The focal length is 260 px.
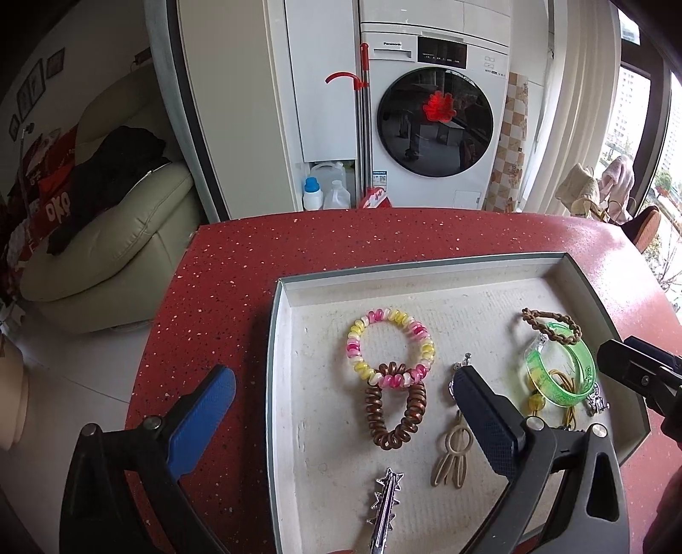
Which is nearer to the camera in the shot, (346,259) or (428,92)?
(346,259)

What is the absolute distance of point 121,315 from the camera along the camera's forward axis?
71.2 centimetres

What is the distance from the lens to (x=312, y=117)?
882 mm

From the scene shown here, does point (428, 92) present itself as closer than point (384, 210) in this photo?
No

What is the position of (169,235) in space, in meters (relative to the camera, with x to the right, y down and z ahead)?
(-0.533, -0.172, 0.661)

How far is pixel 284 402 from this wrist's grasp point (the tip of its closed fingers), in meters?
0.064

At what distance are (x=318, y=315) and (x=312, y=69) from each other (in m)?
0.990

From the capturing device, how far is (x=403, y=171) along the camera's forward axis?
3.390 feet

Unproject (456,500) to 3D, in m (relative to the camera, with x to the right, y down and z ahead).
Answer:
(0.071, 0.132, 0.115)

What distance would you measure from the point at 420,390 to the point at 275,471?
0.100 metres

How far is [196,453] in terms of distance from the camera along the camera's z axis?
67 mm

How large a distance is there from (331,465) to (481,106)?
1.202 metres

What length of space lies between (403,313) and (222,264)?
20.2 cm

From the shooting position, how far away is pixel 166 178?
649 mm

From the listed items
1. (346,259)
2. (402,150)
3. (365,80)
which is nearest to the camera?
(346,259)

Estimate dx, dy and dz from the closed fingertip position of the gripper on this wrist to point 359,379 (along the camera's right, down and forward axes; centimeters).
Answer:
(1.1, 2.8, 4.7)

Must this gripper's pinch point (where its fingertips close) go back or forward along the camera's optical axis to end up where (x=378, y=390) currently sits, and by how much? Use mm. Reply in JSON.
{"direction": "forward", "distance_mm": 29}

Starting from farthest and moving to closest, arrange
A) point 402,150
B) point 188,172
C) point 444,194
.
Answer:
point 444,194 > point 402,150 > point 188,172

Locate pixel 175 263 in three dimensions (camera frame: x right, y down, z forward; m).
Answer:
(-0.529, -0.089, 0.702)

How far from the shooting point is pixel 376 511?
11.8 centimetres

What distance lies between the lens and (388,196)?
113.4cm

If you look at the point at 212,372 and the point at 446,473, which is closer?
the point at 212,372

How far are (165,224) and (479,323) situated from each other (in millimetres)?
812

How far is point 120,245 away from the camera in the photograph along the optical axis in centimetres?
51.1

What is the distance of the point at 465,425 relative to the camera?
0.141 m

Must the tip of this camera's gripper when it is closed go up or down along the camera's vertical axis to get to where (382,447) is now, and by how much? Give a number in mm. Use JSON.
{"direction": "down", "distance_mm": 56}

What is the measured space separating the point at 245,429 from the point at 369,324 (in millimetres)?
124
